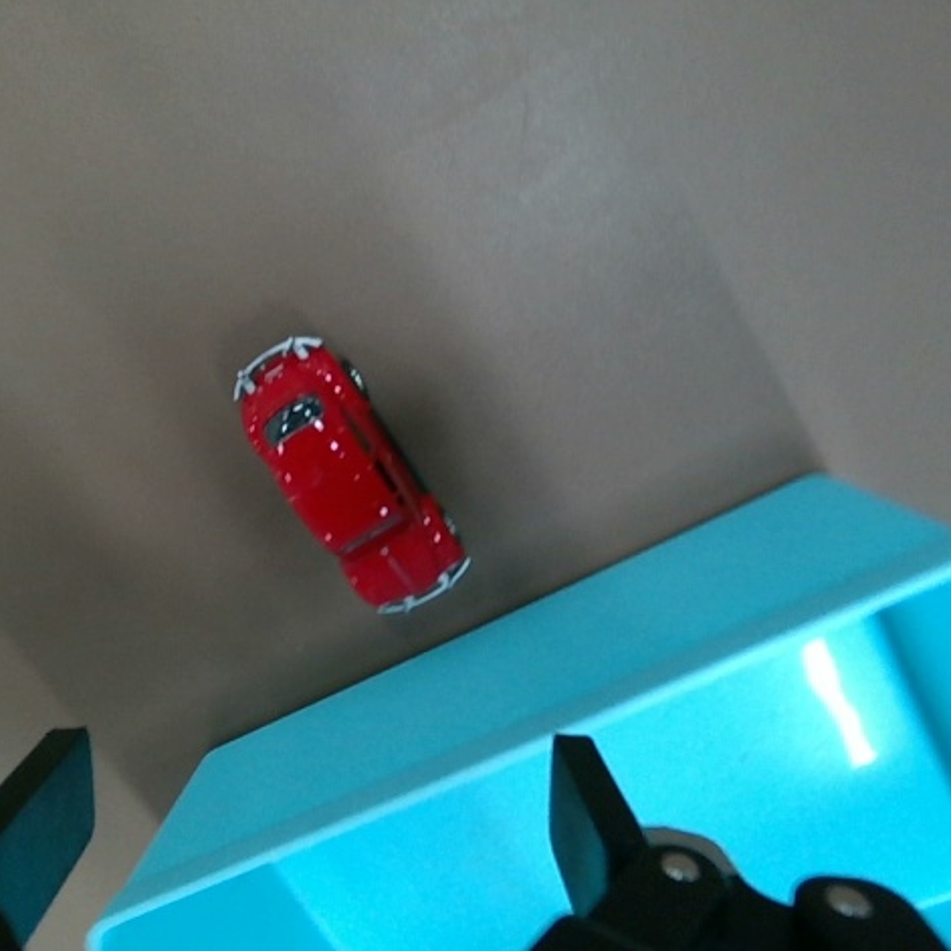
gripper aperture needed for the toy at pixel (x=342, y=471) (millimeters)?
roughly 46 millimeters

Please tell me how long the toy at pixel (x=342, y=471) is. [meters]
Somewhere around 0.114 meters.

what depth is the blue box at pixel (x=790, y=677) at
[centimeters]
About 32.8 centimeters from the camera.

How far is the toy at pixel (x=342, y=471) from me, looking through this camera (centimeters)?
Estimated at 27.8 centimeters.

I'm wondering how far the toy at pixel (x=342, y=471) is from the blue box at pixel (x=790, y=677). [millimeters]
Around 212 millimeters, point to point.

